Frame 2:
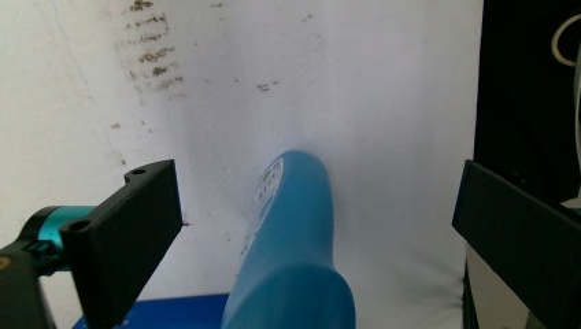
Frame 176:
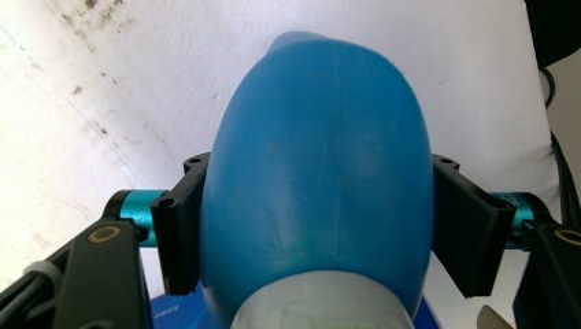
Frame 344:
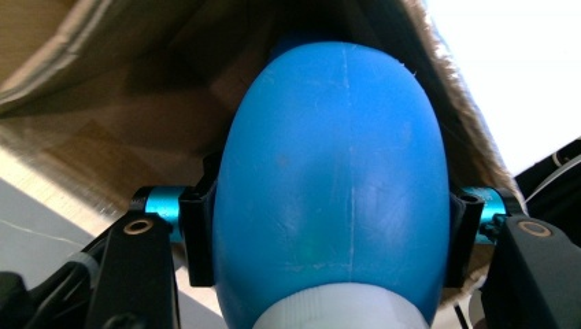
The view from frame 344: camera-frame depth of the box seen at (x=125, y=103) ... 4.8 in
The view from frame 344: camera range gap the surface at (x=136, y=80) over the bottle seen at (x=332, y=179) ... 3.0 in
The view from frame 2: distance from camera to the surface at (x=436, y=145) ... 9.7 in
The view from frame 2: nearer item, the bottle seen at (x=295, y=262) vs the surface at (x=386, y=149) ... The bottle seen at (x=295, y=262)
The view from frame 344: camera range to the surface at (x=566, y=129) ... 10.8 in
